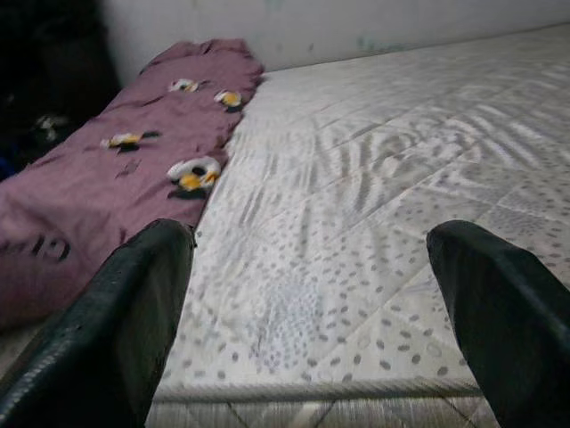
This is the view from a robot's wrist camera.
### i need the depth for point x=243, y=67
Answer in m.
About 1.243 metres

### the camera and point x=166, y=381 less than 0.69 metres apart?
Yep

### If you stretched a string from point x=360, y=256 straight to point x=422, y=283, how long would it be? Answer in m.
About 0.070 metres

### Which object lies further away from the lens, point x=422, y=283 or point x=264, y=221?
Point x=264, y=221

### Figure out the depth difference between point x=277, y=264 and the closer point x=364, y=408
Answer in m.
About 0.143 metres

### Point x=166, y=381 and point x=364, y=408: distance? Answer in m.
About 0.152 metres

### distance camera point x=360, y=256
Answer in m.
About 0.375 metres

